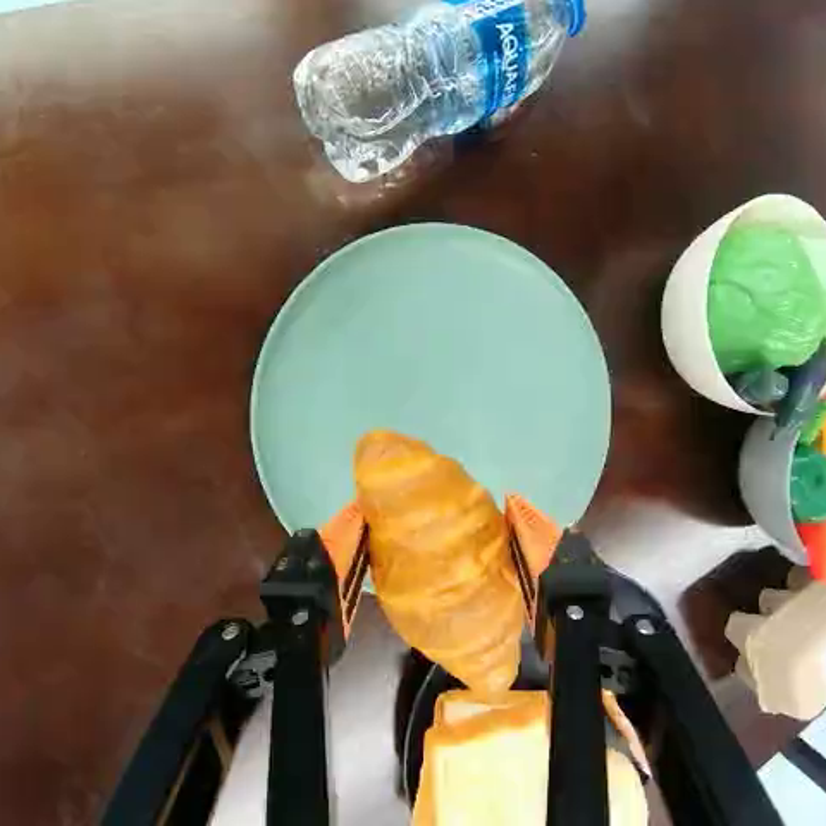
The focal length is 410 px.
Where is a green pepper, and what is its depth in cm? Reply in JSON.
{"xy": [819, 487], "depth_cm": 32.9}
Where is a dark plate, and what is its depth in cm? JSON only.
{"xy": [412, 709], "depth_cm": 29.3}
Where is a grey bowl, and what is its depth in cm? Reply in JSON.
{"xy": [764, 487], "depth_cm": 34.5}
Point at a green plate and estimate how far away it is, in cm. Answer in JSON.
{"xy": [434, 345], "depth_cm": 27.6}
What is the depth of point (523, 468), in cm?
30.4
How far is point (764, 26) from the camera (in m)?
0.360
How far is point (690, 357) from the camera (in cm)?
30.8
